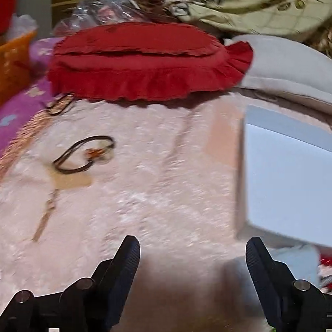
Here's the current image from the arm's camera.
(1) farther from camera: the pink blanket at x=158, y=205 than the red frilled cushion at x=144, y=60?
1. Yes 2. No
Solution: 2
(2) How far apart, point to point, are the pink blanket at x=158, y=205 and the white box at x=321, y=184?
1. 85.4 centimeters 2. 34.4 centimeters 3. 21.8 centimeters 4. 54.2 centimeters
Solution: 3
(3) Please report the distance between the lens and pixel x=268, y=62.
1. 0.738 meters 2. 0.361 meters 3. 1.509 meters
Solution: 2
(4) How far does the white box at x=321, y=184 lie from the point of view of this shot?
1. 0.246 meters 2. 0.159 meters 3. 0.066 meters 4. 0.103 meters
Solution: 1
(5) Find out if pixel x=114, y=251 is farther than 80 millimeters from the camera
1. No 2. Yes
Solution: 2
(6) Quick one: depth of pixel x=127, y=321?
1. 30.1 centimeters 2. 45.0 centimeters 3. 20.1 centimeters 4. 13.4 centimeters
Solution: 4
